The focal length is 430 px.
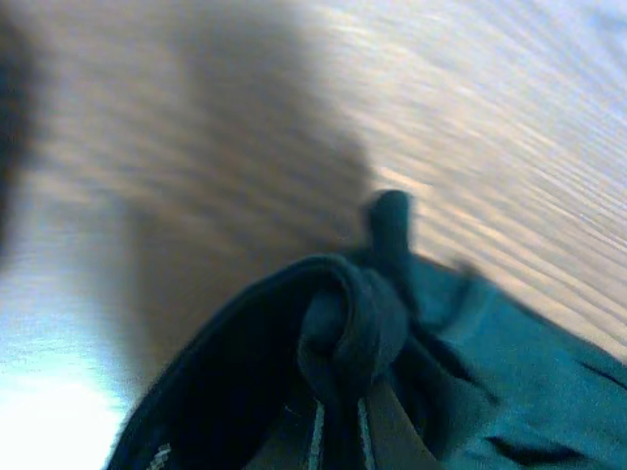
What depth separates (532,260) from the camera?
25.4 cm

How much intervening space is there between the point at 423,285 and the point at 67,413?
17.1 cm

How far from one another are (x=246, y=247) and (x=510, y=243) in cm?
15.9

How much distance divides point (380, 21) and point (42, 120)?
0.173 meters

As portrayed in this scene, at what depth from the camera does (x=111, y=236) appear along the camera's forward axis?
17.5cm

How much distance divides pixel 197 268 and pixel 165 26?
0.357 ft

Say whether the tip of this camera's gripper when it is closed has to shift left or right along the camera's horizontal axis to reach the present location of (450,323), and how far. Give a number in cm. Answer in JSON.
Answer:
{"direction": "right", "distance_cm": 7.3}

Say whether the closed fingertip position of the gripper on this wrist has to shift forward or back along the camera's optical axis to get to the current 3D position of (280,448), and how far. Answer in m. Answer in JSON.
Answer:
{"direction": "back", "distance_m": 0.035}

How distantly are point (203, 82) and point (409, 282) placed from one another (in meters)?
0.142

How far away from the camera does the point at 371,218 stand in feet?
0.714

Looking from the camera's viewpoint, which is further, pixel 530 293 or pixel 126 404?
pixel 530 293

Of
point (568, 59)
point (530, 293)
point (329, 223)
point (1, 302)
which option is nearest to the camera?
point (1, 302)

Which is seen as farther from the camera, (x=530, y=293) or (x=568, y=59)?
(x=568, y=59)

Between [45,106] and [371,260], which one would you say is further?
[371,260]

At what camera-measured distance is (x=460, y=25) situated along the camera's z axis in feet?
0.833

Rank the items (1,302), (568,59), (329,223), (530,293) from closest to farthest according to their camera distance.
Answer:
1. (1,302)
2. (329,223)
3. (530,293)
4. (568,59)

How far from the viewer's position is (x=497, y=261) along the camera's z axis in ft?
0.801

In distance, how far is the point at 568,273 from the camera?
264 mm

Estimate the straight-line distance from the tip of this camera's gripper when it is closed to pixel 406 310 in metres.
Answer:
0.141

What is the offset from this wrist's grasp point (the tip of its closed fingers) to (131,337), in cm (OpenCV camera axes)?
(-7.7, 0.7, 7.8)

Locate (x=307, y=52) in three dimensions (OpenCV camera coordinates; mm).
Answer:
(-3, -92, 215)

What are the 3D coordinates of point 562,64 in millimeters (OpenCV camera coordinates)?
(172, -118, 283)

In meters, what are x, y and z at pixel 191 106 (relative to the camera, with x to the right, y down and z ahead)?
(-0.054, -0.057, 0.192)

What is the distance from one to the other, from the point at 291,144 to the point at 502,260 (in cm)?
14.1

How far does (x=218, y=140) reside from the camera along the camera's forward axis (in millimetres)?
195

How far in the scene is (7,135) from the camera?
0.545 feet

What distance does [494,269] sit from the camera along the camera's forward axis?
0.243 metres
